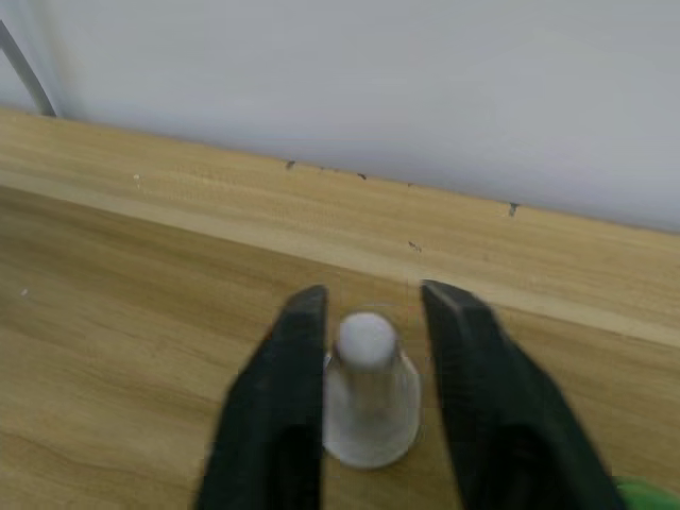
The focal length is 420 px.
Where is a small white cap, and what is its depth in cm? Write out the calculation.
Location: (368, 340)
Opposite edges: (337, 341), (396, 341)
Span in pixels = 396 - 337 = 59 px
True span ≈ 1.3 cm
Distance from the camera = focal length · true span / span in pixels = 420 · 1.3 / 59 = 9.3 cm
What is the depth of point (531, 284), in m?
0.142
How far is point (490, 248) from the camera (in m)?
0.153
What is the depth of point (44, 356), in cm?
12.7
